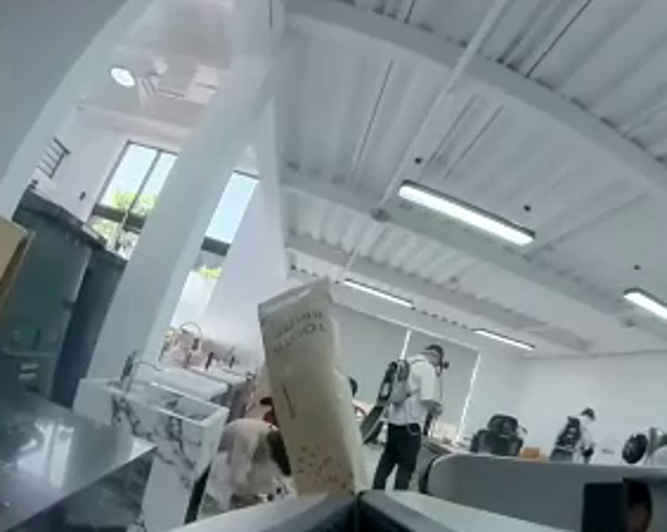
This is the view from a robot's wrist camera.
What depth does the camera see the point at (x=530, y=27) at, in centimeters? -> I'd say 148.1 centimeters.
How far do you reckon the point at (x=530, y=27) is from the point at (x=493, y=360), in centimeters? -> It's about 437.4 centimeters.
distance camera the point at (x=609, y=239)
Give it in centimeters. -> About 268.2 centimeters.
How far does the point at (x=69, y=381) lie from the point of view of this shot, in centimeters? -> Roughly 148.3 centimeters from the viewpoint.
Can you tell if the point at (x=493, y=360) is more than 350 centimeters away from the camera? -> yes
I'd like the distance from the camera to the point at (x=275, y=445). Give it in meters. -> Looks like 2.035 meters.
